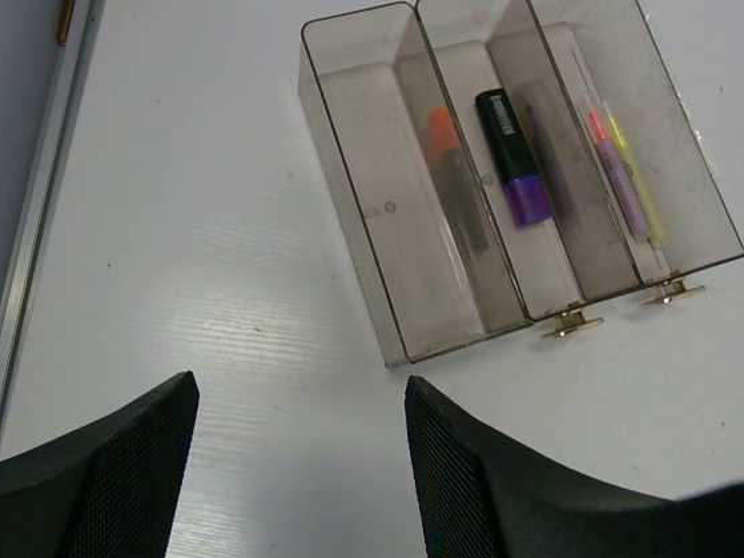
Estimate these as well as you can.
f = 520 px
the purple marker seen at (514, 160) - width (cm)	2.5
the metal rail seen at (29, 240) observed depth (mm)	361
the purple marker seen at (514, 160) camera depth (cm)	37.6
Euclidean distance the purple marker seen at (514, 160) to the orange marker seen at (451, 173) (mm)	60
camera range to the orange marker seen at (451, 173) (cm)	35.1
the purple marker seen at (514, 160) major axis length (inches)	4.1
